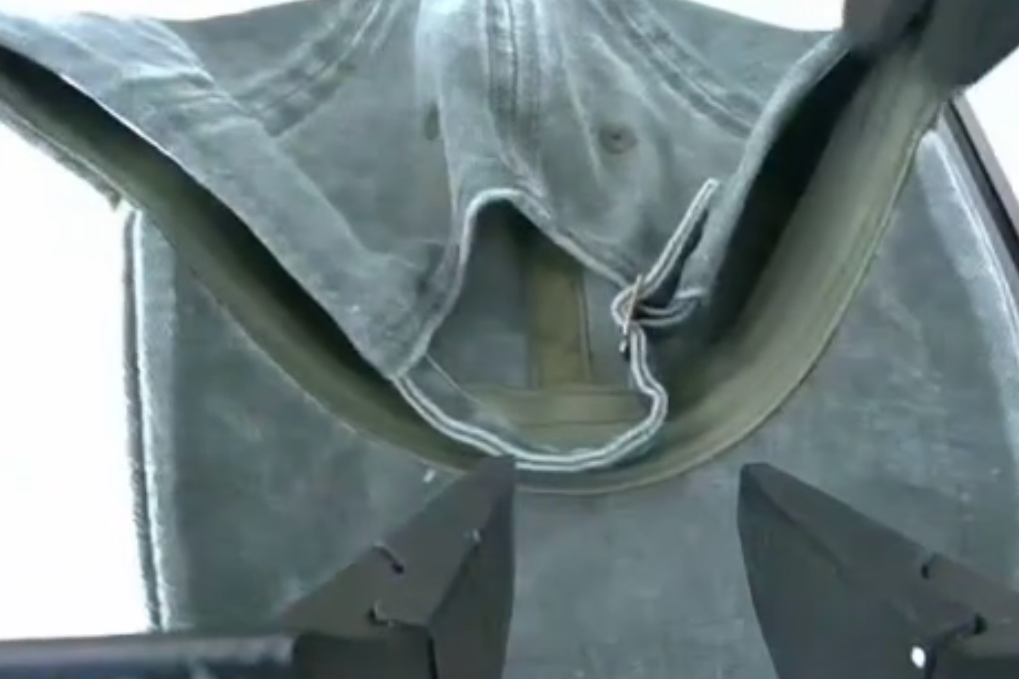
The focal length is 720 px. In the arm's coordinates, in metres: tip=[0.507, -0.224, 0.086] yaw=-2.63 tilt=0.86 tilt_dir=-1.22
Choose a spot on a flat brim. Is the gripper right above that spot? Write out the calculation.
Flat brim: at (611, 604)
Where the gripper would land: (595, 545)
Offset right in the picture ≈ 0.004 m
Offset up in the picture ≈ -0.010 m
Picture right, in the arm's axes = (cos(yaw), sin(yaw)) = (cos(-2.63), sin(-2.63)) = (-0.872, -0.490)
Picture up, in the arm's axes = (-sin(yaw), cos(yaw)) = (0.490, -0.872)
Move = offset right × picture right + offset up × picture up = 0.004 × (-0.872, -0.490) + (-0.010) × (0.490, -0.872) = (-0.008, 0.007) m
Target = tip + move = (0.507, -0.224) + (-0.008, 0.007) = (0.499, -0.217) m
Length of the move = √((-0.008)² + 0.007²) = 0.011 m
Lined up (within 0.02 m)? 0.011 < 0.02, so yes
